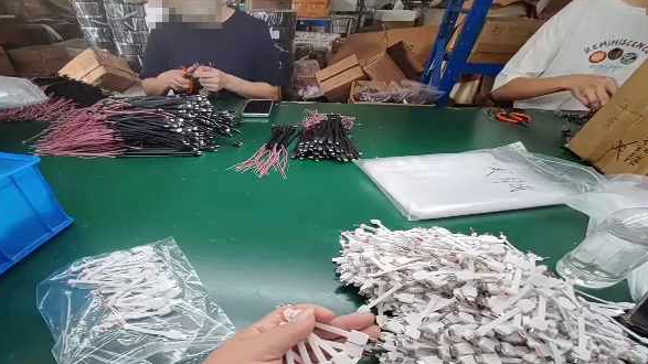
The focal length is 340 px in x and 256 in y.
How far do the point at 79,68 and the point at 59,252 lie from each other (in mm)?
2636

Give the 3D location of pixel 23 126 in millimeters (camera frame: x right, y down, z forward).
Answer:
(-826, -206, 903)

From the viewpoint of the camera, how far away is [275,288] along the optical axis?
382 mm

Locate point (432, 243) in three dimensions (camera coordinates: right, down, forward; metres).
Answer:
(0.111, 0.089, 0.375)

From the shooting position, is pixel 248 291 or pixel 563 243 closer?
pixel 248 291

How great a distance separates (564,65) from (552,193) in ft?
2.506

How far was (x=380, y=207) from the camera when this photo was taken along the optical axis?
606 mm

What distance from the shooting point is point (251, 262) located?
16.59 inches

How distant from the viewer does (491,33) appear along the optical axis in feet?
6.460

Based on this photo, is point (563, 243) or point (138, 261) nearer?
point (138, 261)

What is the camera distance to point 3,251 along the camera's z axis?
1.160 feet

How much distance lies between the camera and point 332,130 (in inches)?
32.94

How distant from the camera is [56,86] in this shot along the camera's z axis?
40.82 inches

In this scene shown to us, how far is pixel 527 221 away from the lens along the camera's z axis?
1.941 ft

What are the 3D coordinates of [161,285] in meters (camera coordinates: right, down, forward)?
(-0.189, 0.157, 0.353)

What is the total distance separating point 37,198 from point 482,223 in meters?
0.646

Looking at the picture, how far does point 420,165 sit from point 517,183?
6.74 inches

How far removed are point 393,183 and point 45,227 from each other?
55.7cm

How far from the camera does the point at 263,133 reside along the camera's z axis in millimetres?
925

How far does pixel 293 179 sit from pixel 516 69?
0.914 meters
